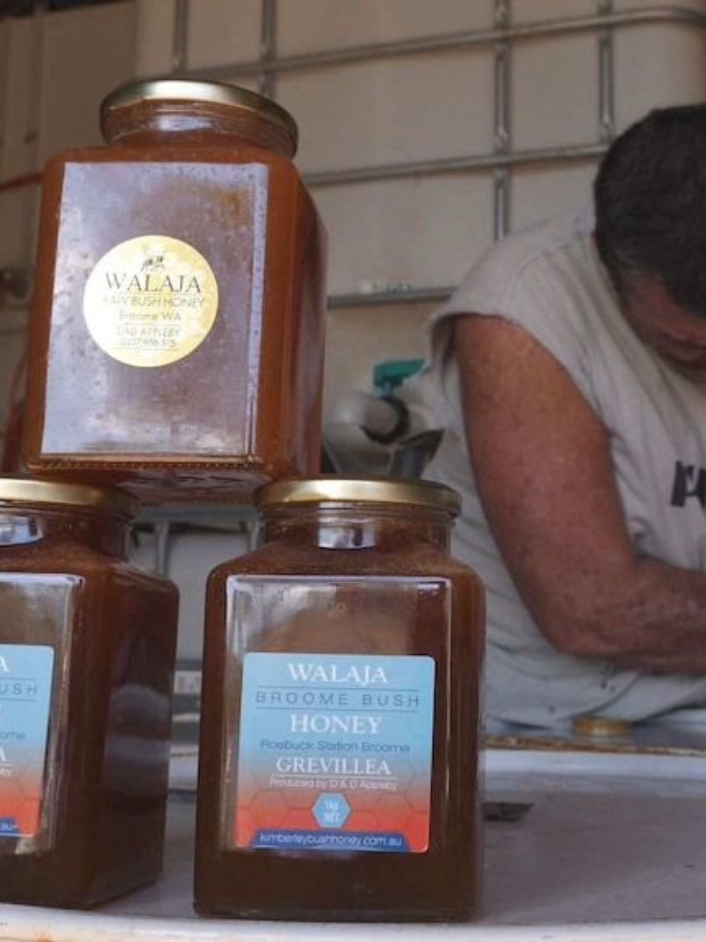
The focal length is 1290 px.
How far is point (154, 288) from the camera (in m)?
0.457
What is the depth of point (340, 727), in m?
0.393
